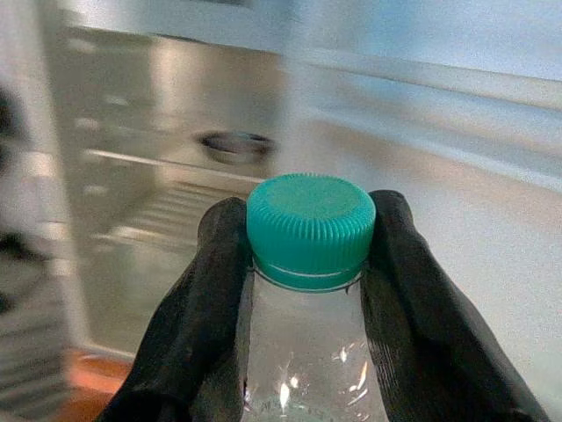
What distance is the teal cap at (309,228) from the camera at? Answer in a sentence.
It's 72 mm away.

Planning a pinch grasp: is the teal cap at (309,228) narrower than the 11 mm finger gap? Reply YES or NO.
NO

